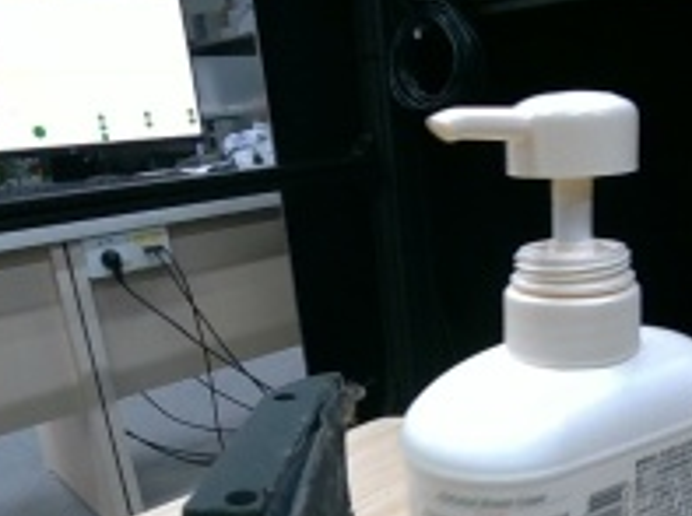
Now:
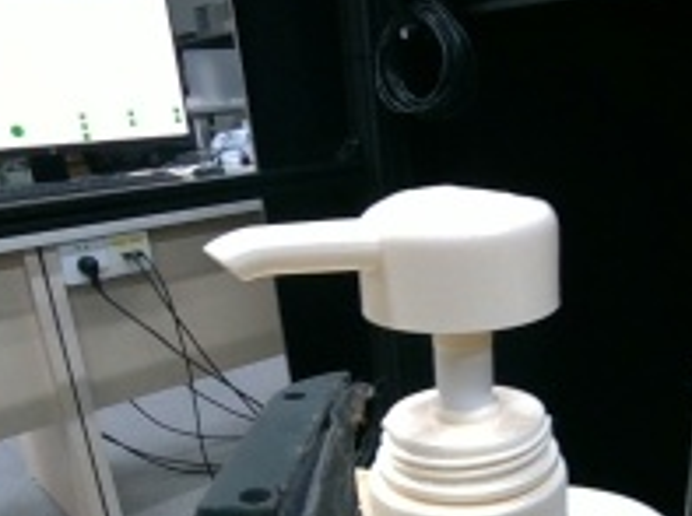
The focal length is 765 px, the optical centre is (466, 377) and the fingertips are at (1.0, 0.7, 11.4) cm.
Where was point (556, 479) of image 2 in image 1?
[634, 292]
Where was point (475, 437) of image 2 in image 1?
[578, 255]
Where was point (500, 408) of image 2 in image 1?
[595, 243]
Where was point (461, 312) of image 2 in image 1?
[577, 164]
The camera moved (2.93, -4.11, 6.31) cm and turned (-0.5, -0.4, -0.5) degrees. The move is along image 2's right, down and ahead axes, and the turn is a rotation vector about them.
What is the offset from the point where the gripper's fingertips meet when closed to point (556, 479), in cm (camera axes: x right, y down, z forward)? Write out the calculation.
Match in image 1: (634, 292)
Lens distortion: small
With the camera's turn undone = (634, 292) rotated by (0.5, 0.4, 0.5) degrees = (641, 287)
Parallax in y = 287 - 479 = -192 px
Pixels from centre = 287 - 377 = -90 px
Depth = (focal length × move down - pixels from centre × move ahead) / parallax = (765 × (-4.11) - (-90) × 6.31) / (-192) = (-3144.15 - (-567.9)) / (-192) = -2576.25 / (-192) = 13.4 cm
Right of the camera = (x - centre x) × depth / focal length = (556 - 466) × 13.4 / 765 = 1.6 cm
Down from the camera = (y - centre y) × depth / focal length = (479 - 377) × 13.4 / 765 = 1.8 cm
Offset = (right, down, depth) - fingertips = (1.6, 1.8, 13.4) - (1.0, 0.7, 11.4) = (0.6, 1.1, 2.0) cm
Between the fingers? no
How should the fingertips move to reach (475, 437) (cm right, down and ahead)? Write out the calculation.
Match in image 1: (578, 255)
Lens distortion: small
With the camera's turn undone = (578, 255) rotated by (0.5, 0.4, 0.5) degrees = (585, 249)
Parallax in y = 249 - 437 = -188 px
Pixels from centre = 249 - 377 = -128 px
Depth = (focal length × move down - pixels from centre × move ahead) / parallax = (765 × (-4.11) - (-128) × 6.31) / (-188) = (-3144.15 - (-807.68)) / (-188) = -2336.47 / (-188) = 12.4 cm
Right of the camera = (x - centre x) × depth / focal length = (475 - 466) × 12.4 / 765 = 0.1 cm
Down from the camera = (y - centre y) × depth / focal length = (437 - 377) × 12.4 / 765 = 1.0 cm
Offset = (right, down, depth) - fingertips = (0.1, 1.0, 12.4) - (1.0, 0.7, 11.4) = (-0.9, 0.3, 1.0) cm
Between the fingers? maybe
